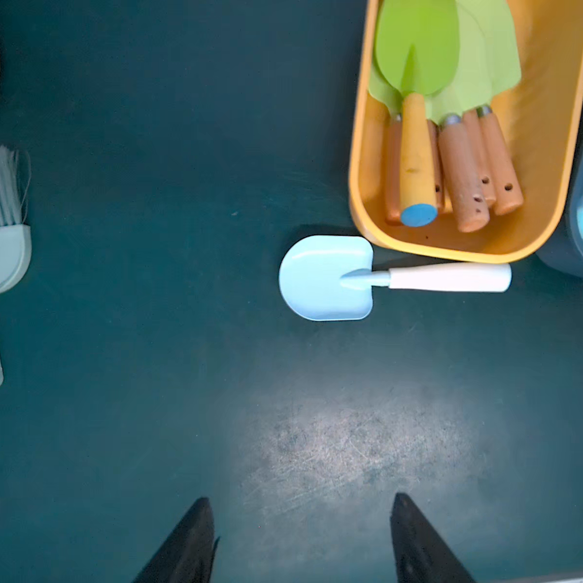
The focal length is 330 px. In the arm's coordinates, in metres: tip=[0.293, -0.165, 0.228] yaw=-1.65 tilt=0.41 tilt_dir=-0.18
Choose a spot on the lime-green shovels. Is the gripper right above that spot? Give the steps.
Lime-green shovels: at (446, 66)
Going straight down, the gripper lands at: (292, 347)
Gap right in the image ~ 0.127 m
Gap up in the image ~ 0.224 m
Image right, in the arm's axes = (cos(yaw), sin(yaw)) = (cos(-1.65), sin(-1.65)) = (-0.079, -0.997)
Image up, in the arm's axes = (-sin(yaw), cos(yaw)) = (0.997, -0.079)
Move = gap right * image right + gap up * image up = 0.127 * (-0.079, -0.997) + 0.224 * (0.997, -0.079) = (0.213, -0.144) m
Goal = tip + move = (0.293, -0.165) + (0.213, -0.144) = (0.506, -0.309) m
Length of the move = sqrt(0.213**2 + (-0.144)**2) = 0.257 m
Lined up (within 0.02 m)? 0.257 >= 0.02, so no
